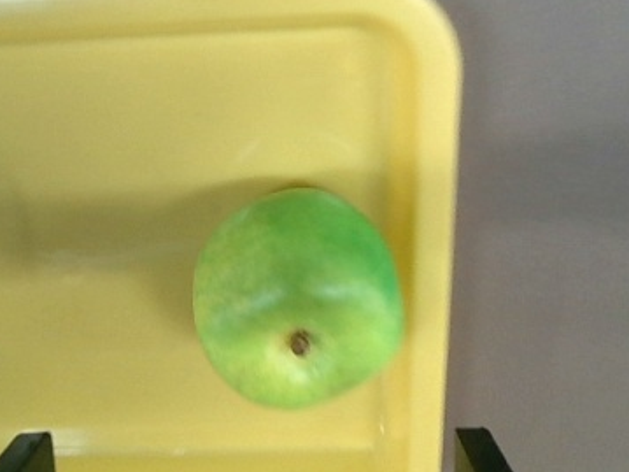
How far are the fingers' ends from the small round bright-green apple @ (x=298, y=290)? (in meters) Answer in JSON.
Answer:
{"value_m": 0.072}
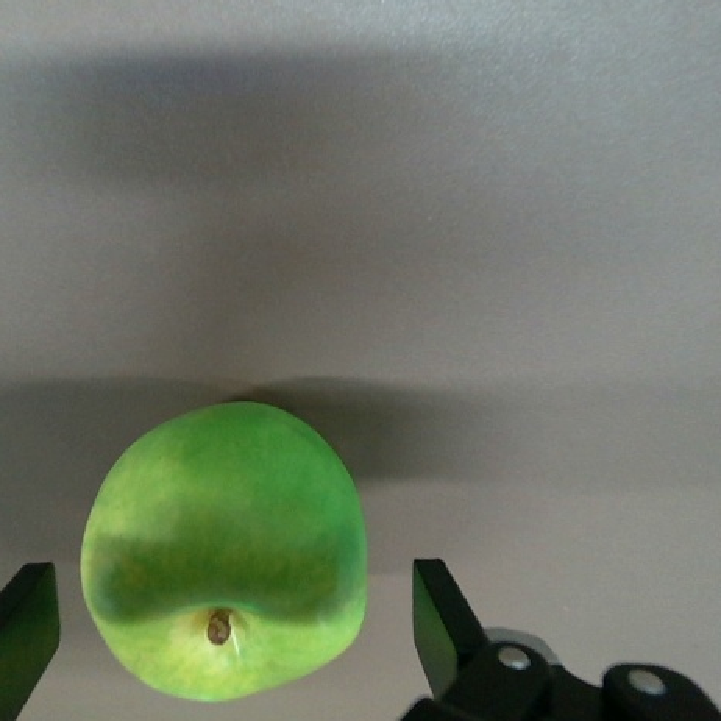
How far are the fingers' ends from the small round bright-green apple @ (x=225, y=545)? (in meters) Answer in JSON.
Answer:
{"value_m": 0.020}
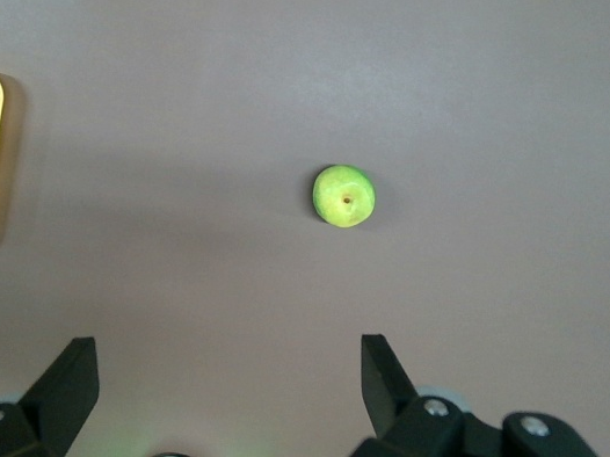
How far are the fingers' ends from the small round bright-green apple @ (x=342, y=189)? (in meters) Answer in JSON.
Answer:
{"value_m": 0.420}
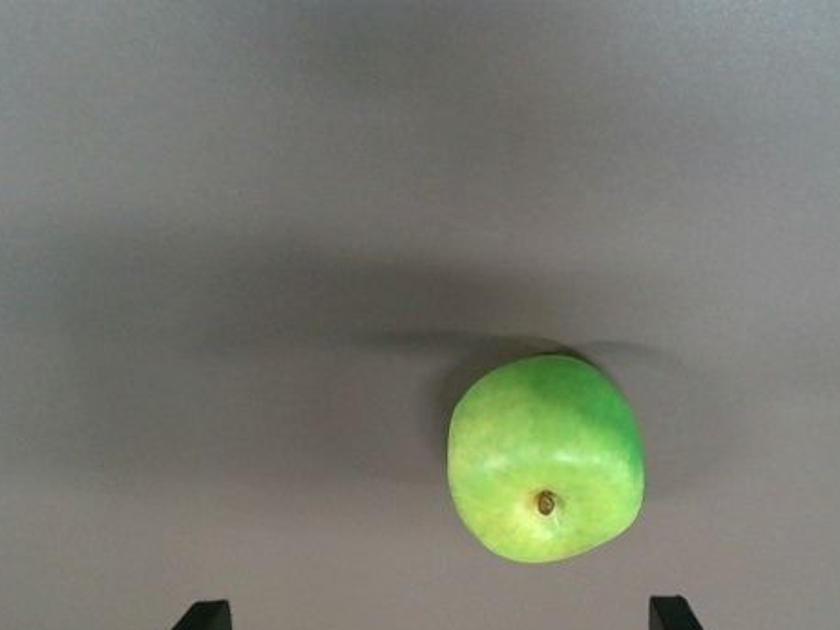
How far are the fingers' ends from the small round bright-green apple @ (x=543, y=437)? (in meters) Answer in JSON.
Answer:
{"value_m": 0.106}
